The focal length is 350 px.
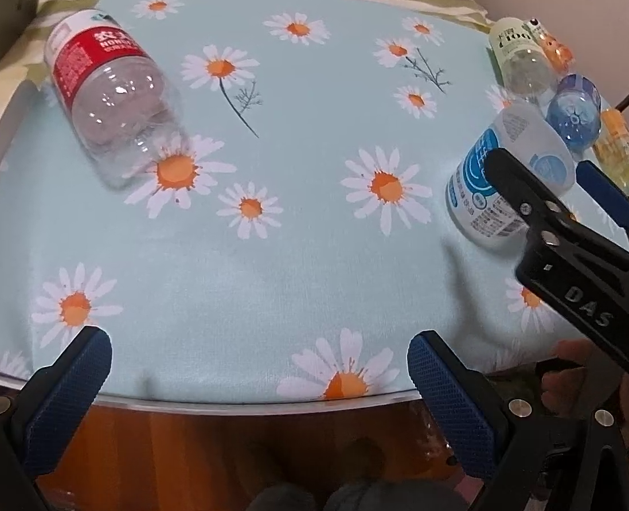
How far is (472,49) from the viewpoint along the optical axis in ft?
1.12

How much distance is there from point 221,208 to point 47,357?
129 millimetres

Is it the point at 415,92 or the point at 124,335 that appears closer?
the point at 124,335

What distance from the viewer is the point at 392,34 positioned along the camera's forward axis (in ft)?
1.02

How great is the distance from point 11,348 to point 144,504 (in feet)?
2.79

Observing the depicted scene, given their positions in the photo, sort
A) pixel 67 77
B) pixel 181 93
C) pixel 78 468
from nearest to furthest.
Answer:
pixel 67 77 < pixel 181 93 < pixel 78 468

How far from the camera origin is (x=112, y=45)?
0.15 m

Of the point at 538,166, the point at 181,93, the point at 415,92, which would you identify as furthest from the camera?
the point at 415,92

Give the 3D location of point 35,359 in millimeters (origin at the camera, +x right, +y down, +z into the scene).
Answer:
(-143, 59, 137)

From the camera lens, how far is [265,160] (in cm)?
21.5

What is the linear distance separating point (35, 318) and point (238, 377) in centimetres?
11.6

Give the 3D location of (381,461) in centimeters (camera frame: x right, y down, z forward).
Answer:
(19.7, 55.3, 82.9)

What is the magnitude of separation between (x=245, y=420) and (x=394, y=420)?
40.2 cm

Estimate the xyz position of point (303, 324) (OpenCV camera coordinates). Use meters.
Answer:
(-0.005, 0.035, 0.180)

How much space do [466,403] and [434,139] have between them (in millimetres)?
225

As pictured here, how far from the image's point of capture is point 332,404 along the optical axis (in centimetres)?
15.6

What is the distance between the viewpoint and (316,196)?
0.697ft

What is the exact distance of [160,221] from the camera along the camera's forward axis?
18.4 cm

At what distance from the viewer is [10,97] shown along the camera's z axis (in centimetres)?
14.7

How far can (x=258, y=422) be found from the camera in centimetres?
81.8

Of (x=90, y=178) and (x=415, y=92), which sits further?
(x=415, y=92)

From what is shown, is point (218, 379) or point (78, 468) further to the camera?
point (78, 468)

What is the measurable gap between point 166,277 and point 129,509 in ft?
2.96
